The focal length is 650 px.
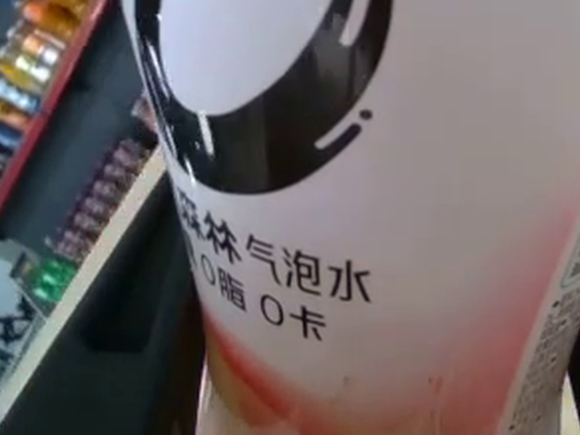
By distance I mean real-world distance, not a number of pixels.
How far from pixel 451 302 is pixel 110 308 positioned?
4.5 centimetres

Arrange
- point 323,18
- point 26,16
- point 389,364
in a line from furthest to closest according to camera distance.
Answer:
point 26,16 → point 389,364 → point 323,18

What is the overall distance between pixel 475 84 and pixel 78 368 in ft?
0.182

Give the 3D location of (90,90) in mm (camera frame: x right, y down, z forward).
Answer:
(-609, -391, 2028)

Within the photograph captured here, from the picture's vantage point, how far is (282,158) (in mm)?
66

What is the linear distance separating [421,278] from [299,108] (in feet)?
0.075

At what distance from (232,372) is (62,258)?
7.915 feet

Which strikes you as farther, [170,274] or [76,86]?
[76,86]

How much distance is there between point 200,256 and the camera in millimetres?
83

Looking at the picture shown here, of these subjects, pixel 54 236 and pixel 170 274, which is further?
pixel 54 236

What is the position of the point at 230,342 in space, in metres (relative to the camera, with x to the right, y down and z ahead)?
(-0.008, 0.016, 0.087)

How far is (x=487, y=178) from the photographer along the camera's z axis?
6.3cm

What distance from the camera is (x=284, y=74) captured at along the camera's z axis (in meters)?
0.061

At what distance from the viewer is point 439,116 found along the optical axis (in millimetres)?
59

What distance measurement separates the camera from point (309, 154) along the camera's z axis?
0.064 metres

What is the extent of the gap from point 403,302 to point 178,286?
0.111 ft

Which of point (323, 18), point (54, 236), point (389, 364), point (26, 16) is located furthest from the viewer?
point (54, 236)

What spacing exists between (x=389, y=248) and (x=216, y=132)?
0.022 metres

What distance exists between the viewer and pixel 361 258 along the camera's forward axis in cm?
7.0

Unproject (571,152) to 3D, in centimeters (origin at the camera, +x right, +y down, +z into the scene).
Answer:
(2.8, -0.6, 6.2)

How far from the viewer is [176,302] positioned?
3.51 inches

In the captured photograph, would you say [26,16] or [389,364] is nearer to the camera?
[389,364]

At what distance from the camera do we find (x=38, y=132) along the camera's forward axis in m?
2.069
